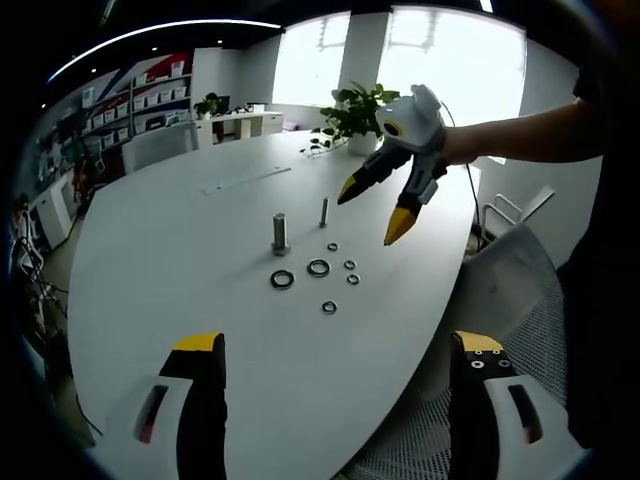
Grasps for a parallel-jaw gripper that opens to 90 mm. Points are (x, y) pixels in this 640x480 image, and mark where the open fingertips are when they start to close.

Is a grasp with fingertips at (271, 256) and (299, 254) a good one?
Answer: No

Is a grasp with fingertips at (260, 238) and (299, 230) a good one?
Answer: Yes

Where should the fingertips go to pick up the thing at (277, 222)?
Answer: [[267, 234], [292, 233]]

